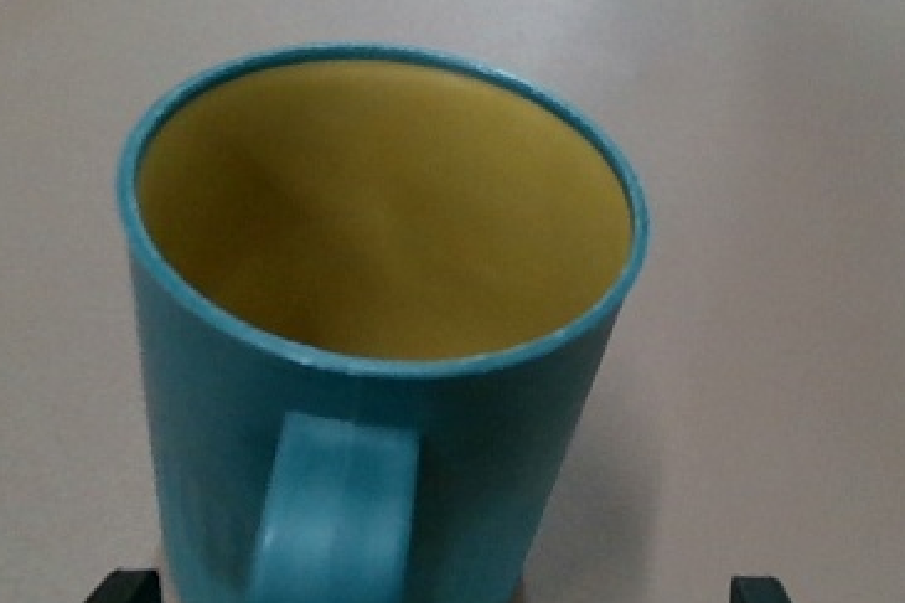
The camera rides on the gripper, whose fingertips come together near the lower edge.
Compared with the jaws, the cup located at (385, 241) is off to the left.
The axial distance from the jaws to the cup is four centimetres.
